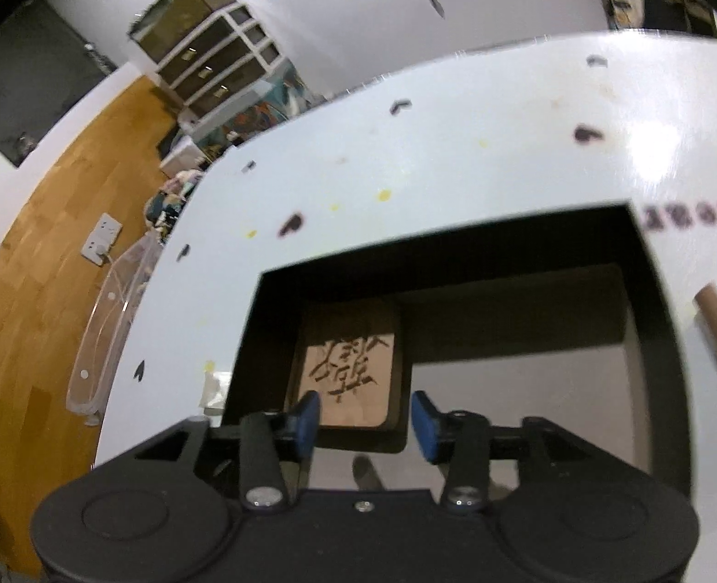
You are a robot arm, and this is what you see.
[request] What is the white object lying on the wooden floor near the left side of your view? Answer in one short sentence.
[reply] It is a power socket with a plug in it.
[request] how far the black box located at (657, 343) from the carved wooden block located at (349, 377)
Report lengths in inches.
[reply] approx. 6.2 inches
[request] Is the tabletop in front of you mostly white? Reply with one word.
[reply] Yes
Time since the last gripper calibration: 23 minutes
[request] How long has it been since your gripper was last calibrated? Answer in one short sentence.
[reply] It has been 23 minutes since my gripper was last calibrated.
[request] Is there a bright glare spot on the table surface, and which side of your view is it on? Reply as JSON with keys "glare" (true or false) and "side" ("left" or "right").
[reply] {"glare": true, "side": "right"}
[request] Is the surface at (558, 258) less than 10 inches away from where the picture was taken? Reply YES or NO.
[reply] YES
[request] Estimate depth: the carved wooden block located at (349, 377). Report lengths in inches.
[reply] approx. 7.4 inches
